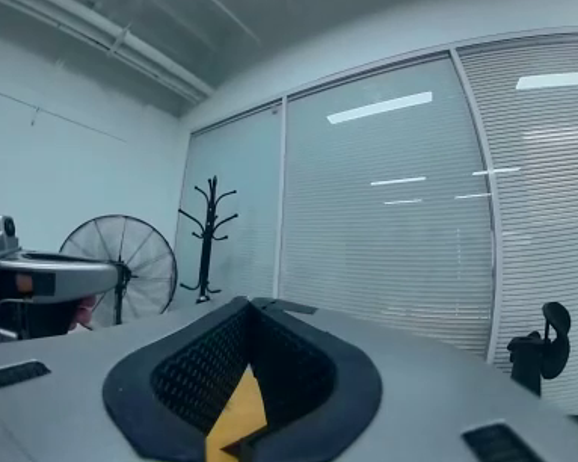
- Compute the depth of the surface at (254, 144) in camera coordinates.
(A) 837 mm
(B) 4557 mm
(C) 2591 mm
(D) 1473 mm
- D
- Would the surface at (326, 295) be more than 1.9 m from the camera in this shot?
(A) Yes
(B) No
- B
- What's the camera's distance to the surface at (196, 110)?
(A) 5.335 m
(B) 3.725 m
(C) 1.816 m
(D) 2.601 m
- C
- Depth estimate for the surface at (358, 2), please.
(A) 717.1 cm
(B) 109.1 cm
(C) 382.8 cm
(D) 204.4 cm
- B
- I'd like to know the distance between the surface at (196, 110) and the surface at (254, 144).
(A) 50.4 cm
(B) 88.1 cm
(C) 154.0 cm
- B
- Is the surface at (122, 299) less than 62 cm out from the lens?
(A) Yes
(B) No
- B
